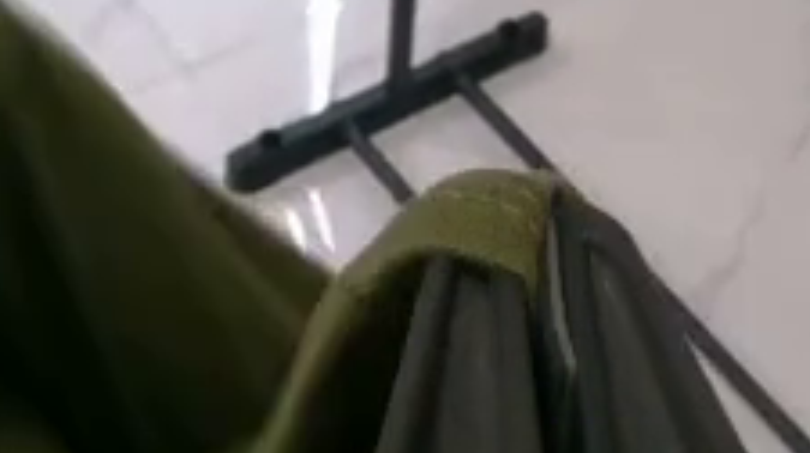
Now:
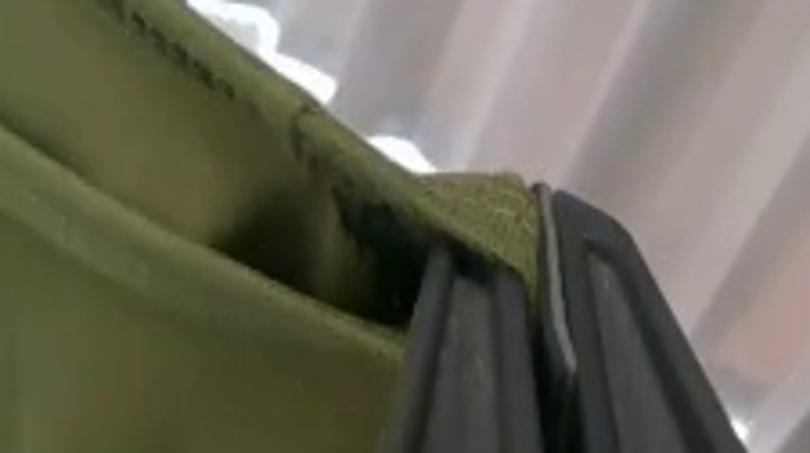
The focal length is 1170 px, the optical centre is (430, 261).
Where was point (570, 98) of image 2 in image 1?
out of view
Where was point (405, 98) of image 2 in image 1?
out of view
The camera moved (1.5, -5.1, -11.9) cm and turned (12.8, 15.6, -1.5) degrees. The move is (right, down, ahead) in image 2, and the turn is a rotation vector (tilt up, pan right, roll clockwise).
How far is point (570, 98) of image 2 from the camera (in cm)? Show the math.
Match in image 1: out of view, so can't triangulate
Depth by eye: about 154.8 cm
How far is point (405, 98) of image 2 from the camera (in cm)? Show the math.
Match in image 1: out of view, so can't triangulate
Depth by eye: about 178.4 cm
